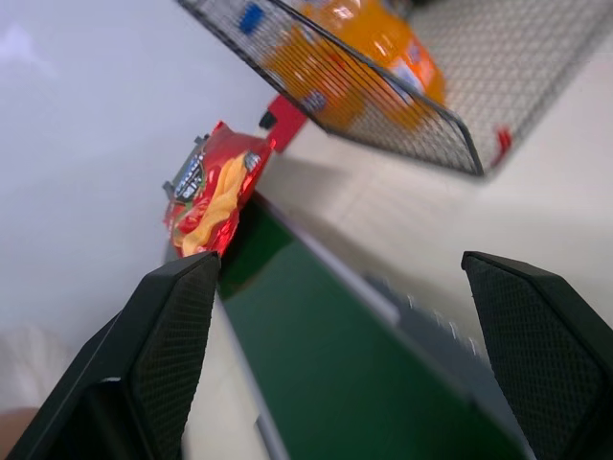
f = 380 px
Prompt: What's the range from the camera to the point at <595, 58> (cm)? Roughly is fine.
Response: 24 cm.

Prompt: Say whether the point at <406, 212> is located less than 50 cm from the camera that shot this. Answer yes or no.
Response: Yes.

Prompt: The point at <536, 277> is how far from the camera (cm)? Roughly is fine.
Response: 8 cm.

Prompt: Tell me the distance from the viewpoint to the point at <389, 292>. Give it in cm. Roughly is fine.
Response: 19 cm.

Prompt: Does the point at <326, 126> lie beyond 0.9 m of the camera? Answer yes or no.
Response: No.

